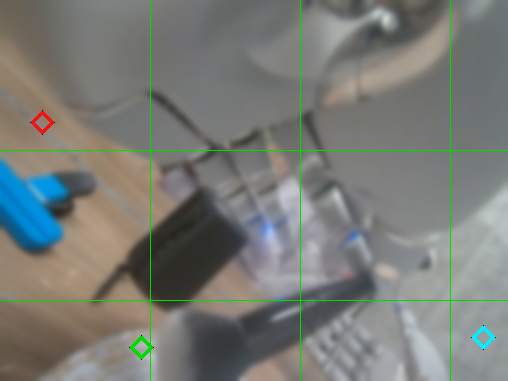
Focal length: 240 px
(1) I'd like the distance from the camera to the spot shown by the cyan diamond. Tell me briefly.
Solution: About 59.0cm from the camera.
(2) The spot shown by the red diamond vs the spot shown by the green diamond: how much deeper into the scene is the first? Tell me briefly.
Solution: by 15.7cm
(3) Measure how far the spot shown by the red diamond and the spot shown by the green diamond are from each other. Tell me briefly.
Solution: Around 29.0cm, point to point.
